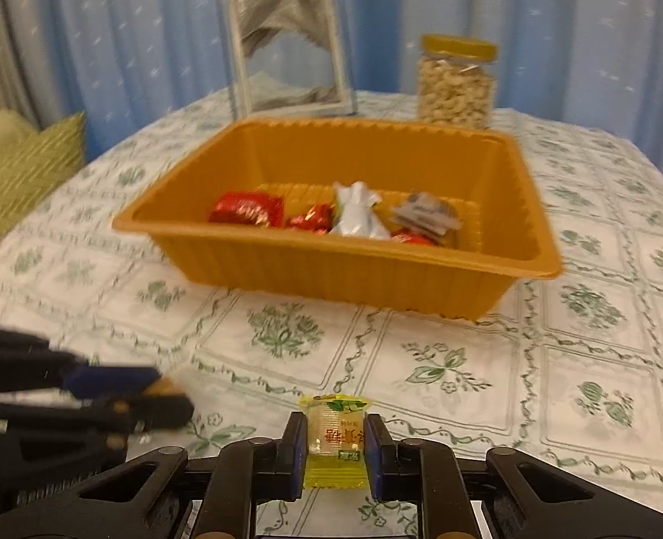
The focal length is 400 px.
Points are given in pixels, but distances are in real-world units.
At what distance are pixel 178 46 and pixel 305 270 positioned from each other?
0.881 m

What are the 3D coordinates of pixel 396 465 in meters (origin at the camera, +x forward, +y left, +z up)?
(0.087, -0.015, -0.045)

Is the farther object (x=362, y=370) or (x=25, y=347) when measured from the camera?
(x=362, y=370)

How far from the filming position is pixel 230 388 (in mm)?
212

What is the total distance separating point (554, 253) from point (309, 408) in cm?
14.9

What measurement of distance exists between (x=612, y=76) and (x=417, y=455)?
0.785 m

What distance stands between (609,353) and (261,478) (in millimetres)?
233

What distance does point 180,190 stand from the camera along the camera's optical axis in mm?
299

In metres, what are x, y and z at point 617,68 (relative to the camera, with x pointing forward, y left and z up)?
(0.542, -0.502, 0.383)

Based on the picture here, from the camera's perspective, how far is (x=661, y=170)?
64.8 cm

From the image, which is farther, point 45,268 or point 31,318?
point 45,268

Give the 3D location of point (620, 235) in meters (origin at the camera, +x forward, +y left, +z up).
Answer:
(0.316, -0.269, 0.041)

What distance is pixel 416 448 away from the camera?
8.8cm

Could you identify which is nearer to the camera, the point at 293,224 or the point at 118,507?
the point at 118,507

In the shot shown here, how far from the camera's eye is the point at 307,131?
0.374 metres

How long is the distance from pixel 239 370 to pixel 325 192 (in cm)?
21.1

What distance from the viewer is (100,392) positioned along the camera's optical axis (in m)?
0.164

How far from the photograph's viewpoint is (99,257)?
325 millimetres

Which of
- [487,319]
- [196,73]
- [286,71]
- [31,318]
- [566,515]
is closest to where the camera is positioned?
[566,515]

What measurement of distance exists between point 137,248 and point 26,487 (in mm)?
275

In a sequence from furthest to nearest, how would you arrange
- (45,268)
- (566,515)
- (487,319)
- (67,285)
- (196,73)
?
(196,73) > (45,268) > (67,285) > (487,319) > (566,515)

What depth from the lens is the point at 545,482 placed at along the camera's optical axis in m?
0.068

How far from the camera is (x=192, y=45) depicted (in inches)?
32.79
